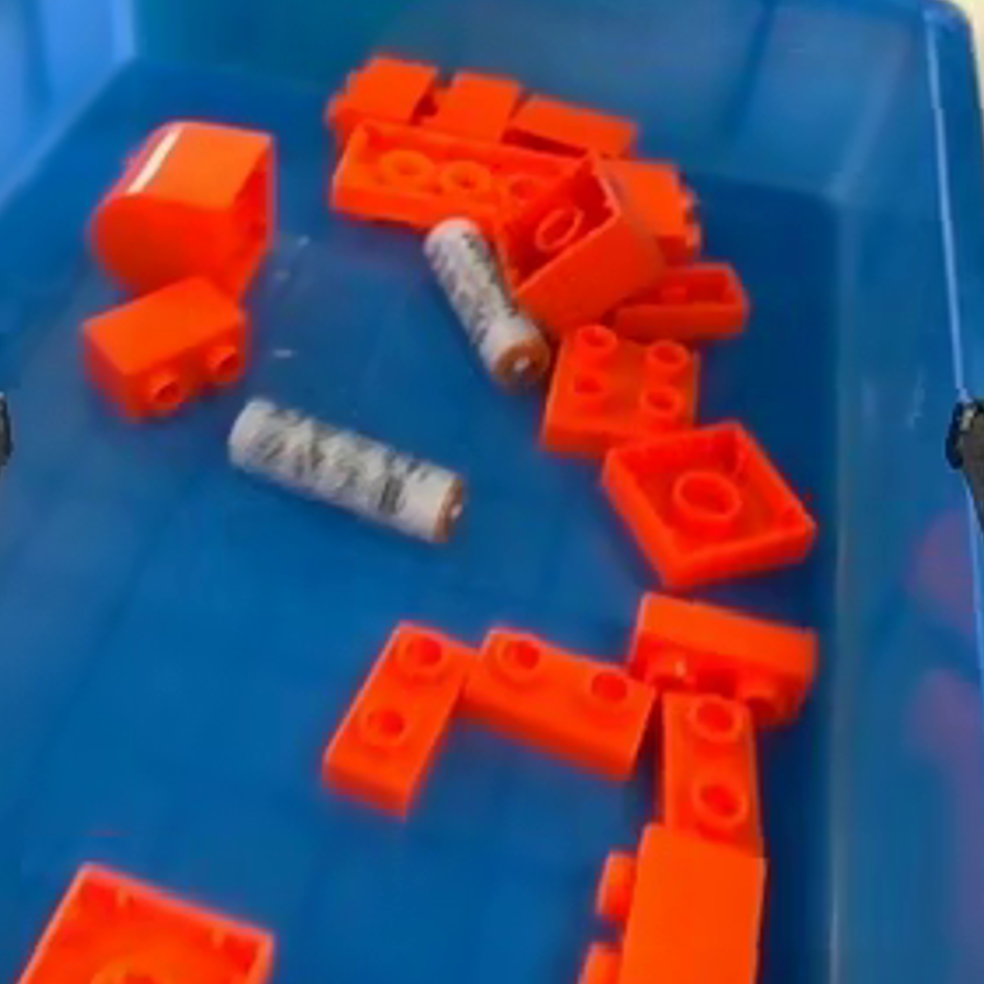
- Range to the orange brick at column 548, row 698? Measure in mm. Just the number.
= 228
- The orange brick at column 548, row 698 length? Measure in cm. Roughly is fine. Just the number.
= 3
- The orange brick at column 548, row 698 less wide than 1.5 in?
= Yep
